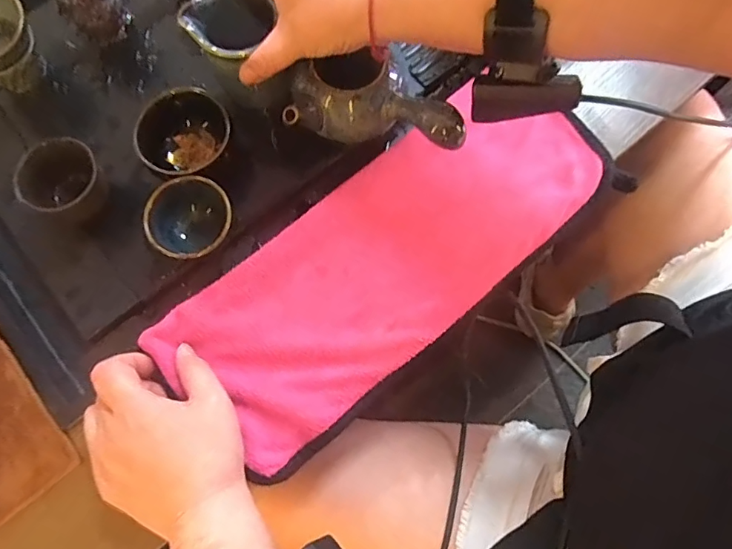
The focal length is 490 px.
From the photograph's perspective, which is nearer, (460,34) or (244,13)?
(460,34)

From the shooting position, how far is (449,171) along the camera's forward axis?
388 millimetres

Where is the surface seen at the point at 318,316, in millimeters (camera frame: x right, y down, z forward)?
(-35, 31, 366)

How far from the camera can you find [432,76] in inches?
17.02

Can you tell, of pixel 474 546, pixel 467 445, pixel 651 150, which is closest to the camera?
pixel 474 546

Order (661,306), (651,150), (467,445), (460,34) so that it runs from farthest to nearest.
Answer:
(651,150)
(467,445)
(661,306)
(460,34)

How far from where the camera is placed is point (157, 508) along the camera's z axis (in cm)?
30.1

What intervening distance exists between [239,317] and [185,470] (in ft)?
0.359

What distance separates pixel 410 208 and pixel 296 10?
0.516 feet

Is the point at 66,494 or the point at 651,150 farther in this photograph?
the point at 651,150

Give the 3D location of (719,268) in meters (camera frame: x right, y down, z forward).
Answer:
(0.322, -0.006, 0.448)

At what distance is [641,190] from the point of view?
49.7cm

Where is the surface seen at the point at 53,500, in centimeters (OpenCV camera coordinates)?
(-21.6, 15.6, 34.1)

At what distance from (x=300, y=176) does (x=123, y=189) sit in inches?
6.26

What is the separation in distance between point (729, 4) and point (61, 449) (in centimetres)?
47.1

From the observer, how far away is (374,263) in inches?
14.72

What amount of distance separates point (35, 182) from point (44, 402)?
0.165 meters

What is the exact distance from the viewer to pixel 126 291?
1.295 ft

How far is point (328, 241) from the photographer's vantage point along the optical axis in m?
0.378

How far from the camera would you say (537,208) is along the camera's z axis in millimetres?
389

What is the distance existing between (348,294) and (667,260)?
13.30 inches

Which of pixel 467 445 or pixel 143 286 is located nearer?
pixel 143 286

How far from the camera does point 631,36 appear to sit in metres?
0.264
